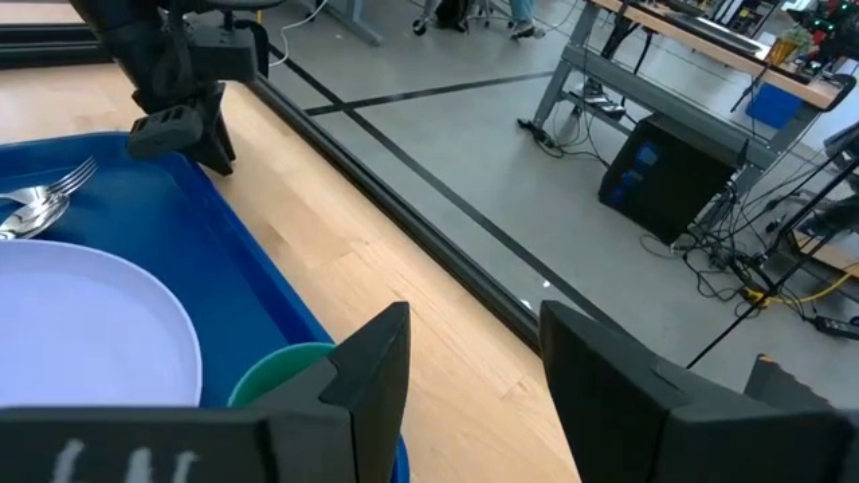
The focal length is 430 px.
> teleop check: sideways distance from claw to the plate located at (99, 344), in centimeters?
23.2 left
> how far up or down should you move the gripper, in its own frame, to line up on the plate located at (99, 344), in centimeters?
10.7 down
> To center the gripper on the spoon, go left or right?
left
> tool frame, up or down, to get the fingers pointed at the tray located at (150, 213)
down
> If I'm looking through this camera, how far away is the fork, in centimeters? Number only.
37.3
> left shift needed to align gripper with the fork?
Yes.
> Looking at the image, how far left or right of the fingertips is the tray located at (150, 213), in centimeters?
26.5 left
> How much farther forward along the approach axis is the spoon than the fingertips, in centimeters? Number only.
22.6
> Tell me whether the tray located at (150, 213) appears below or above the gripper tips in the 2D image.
Above.
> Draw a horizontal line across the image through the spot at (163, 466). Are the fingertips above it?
Yes.
